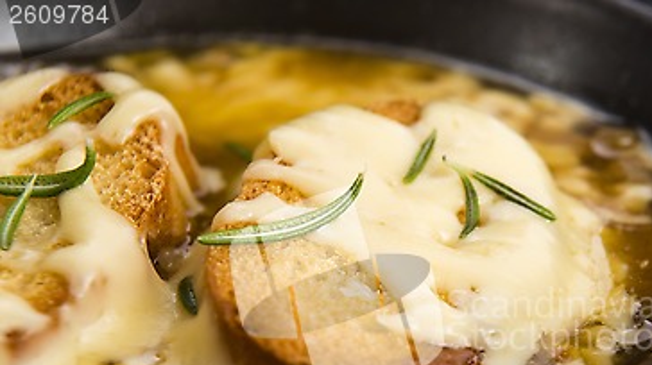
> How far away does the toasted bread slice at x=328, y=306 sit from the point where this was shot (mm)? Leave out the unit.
259
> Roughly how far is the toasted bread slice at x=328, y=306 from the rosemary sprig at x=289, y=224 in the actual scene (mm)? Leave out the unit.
14
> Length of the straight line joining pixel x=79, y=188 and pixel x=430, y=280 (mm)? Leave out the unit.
61
